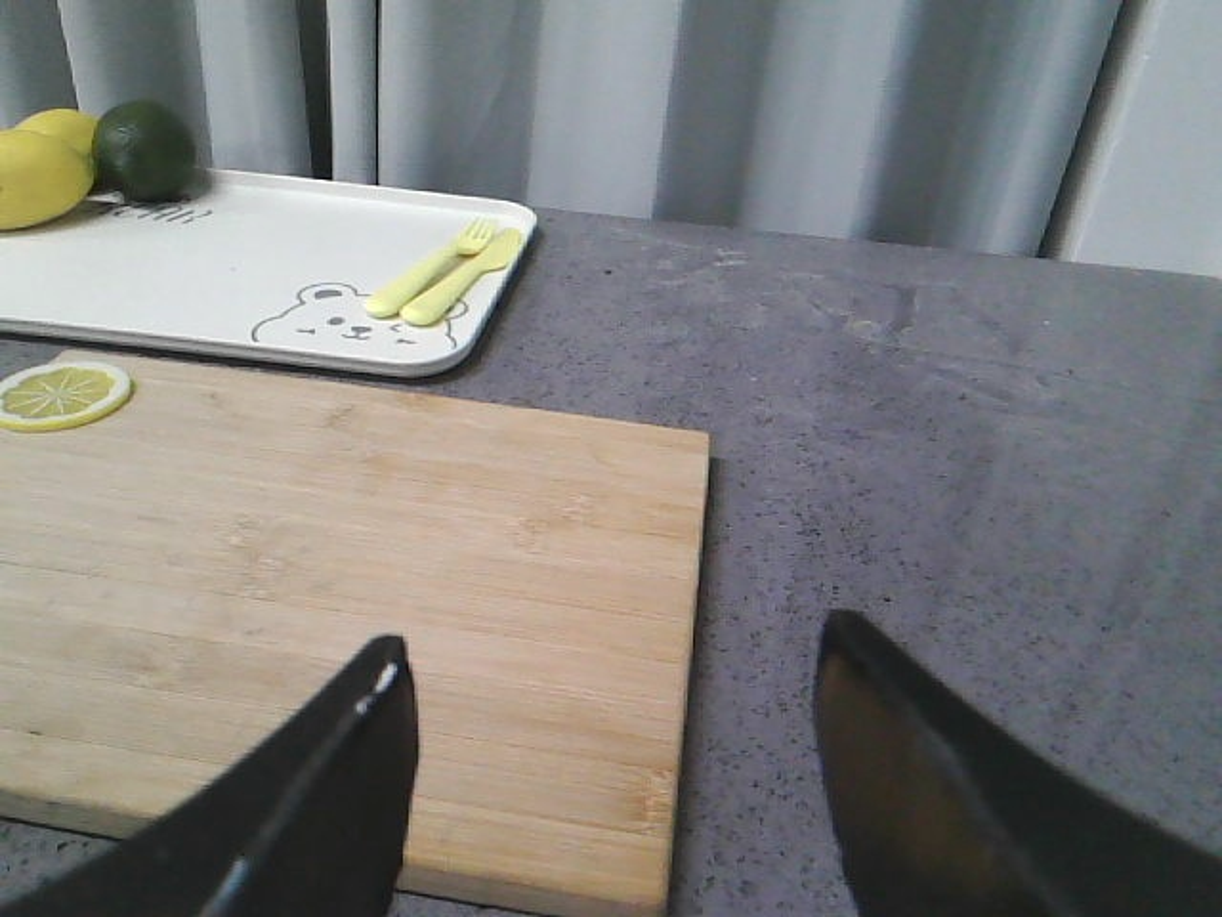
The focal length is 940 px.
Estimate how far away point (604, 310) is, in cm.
58.9
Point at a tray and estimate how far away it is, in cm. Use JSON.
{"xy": [256, 268], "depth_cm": 59.9}
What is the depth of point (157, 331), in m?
0.501
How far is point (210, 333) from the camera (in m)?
0.524
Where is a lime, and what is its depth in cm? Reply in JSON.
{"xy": [142, 142], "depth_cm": 64.5}
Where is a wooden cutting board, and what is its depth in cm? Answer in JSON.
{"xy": [210, 543], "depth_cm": 35.7}
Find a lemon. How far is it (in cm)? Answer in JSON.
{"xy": [44, 172], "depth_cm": 60.7}
